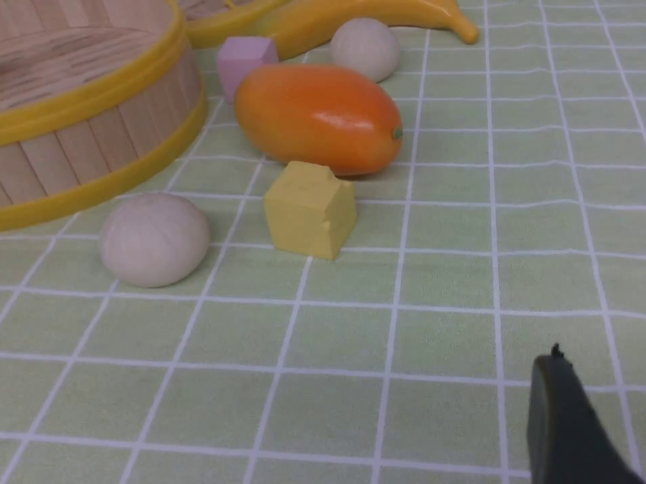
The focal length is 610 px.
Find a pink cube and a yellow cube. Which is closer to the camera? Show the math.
Pink cube: pixel (247, 52), depth ≈ 42.2 cm
Yellow cube: pixel (309, 199), depth ≈ 30.2 cm
Depths: 30.2 < 42.2
Closer to the camera: yellow cube
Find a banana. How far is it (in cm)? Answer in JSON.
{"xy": [301, 25], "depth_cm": 48.6}
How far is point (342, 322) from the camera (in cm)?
28.8
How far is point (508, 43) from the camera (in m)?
0.49
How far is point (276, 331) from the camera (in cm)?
28.7
